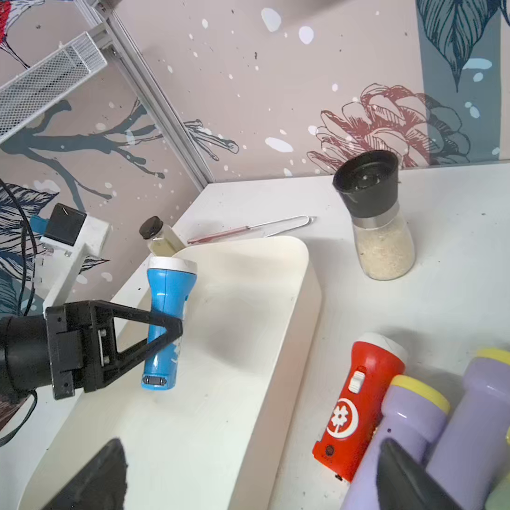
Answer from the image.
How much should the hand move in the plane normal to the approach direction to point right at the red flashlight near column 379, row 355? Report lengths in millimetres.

112 mm to the right / 95 mm down

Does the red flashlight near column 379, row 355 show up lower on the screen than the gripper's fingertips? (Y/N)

N

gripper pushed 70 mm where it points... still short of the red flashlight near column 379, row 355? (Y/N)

Y

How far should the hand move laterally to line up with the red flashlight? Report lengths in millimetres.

112 mm to the right

